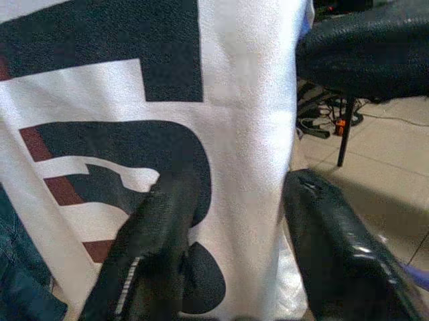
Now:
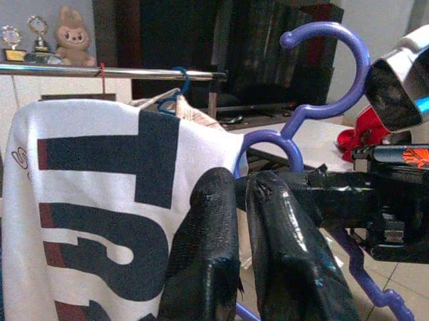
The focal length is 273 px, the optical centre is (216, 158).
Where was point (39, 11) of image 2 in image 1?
out of view
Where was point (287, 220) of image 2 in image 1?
on the gripper
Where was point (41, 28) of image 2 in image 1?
out of view
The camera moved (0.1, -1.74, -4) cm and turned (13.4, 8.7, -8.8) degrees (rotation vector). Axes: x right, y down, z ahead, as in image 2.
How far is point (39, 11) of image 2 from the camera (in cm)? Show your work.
Same point in image 1: out of view, so can't triangulate
Depth ≈ 96.7 cm
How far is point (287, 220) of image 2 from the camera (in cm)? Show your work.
Same point in image 1: it moves with the camera, so can't triangulate
Depth ≈ 6.6 cm
